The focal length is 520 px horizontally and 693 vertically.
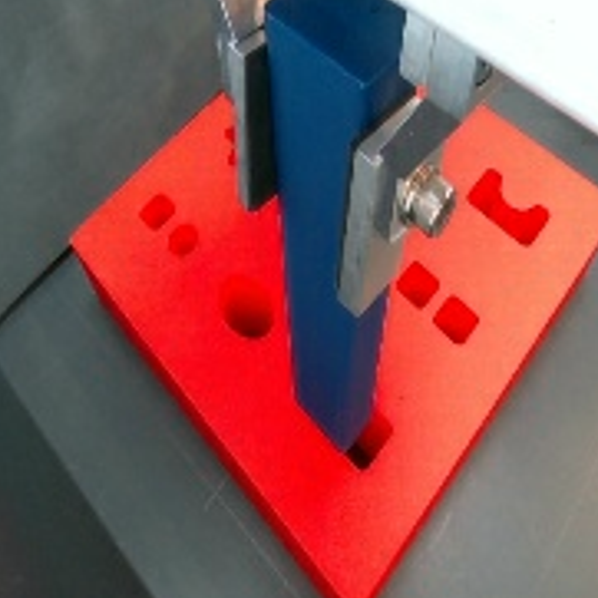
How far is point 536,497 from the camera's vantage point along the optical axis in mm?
281

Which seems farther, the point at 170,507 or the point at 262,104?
the point at 170,507

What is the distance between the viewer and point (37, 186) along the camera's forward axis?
1.163ft

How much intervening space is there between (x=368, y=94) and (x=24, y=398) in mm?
293

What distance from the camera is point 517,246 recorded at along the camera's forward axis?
29.0 cm

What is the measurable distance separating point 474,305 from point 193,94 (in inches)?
9.96

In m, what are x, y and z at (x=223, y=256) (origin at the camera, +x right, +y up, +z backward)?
(-0.044, 0.018, -0.299)

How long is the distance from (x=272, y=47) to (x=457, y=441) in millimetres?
172

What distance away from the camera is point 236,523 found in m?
0.28

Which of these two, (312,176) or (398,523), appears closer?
(312,176)

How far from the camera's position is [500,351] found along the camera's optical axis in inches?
10.40

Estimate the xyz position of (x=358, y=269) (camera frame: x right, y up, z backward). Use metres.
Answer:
(0.015, 0.005, -0.131)

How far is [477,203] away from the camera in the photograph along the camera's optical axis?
1.078 ft

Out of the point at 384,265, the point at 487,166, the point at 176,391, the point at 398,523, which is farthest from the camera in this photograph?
the point at 487,166

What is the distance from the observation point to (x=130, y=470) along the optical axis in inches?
11.73

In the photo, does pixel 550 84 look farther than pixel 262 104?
No

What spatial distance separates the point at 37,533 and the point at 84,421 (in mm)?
86

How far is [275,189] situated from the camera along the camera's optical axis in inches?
6.48

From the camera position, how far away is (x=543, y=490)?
0.928 ft

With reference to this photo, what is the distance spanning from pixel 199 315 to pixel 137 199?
8.0cm

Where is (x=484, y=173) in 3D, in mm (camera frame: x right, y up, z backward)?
(110, 56, -316)

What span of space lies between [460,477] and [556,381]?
76 mm

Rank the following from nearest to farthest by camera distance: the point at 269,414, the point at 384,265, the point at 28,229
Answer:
the point at 384,265 → the point at 269,414 → the point at 28,229
